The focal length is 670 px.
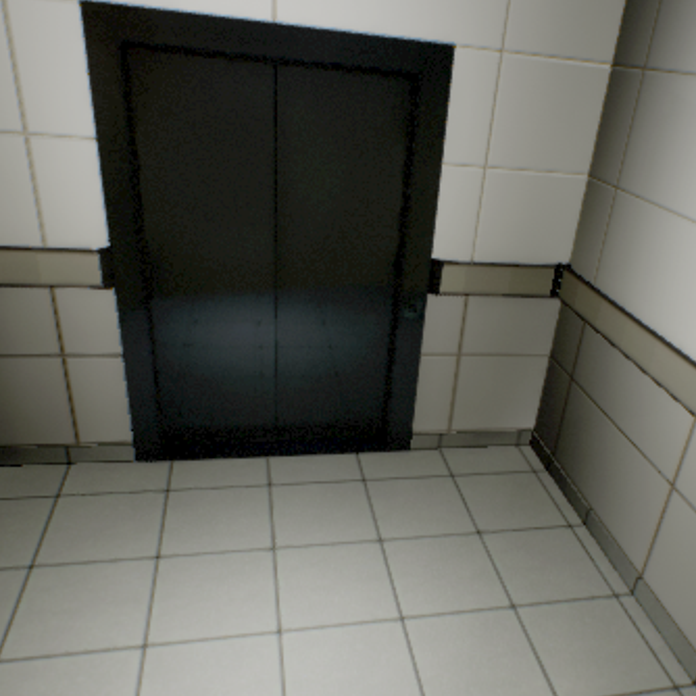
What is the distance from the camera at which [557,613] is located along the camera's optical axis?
8.92 feet

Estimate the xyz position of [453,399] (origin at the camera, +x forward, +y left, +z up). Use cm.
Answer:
(381, -63, -31)

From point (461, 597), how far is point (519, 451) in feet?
4.38

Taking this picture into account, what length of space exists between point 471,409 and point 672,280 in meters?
1.49

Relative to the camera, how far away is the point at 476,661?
248 centimetres

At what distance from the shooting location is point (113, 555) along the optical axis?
3003mm

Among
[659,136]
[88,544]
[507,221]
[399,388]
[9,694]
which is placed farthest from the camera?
[399,388]

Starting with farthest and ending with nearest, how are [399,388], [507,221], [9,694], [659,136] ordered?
[399,388]
[507,221]
[659,136]
[9,694]

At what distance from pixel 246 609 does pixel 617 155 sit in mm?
2620

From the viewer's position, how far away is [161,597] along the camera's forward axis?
2.78 metres

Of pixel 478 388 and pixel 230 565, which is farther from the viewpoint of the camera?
pixel 478 388

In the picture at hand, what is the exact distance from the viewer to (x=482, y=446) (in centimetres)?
395

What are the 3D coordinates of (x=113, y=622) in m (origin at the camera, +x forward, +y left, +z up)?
(2.65, 0.91, -1.09)

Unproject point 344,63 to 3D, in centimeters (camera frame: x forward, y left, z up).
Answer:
(301, -1, 120)

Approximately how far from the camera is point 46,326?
132 inches

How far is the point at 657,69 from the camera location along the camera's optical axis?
280 centimetres

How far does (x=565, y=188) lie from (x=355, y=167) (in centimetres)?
107

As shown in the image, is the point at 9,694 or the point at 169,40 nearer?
the point at 9,694

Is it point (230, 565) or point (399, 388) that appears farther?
point (399, 388)

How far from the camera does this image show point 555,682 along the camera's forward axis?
2.39 meters

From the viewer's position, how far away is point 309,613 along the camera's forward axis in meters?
2.70

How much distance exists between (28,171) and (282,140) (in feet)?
3.53

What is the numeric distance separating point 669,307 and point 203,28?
2206 millimetres
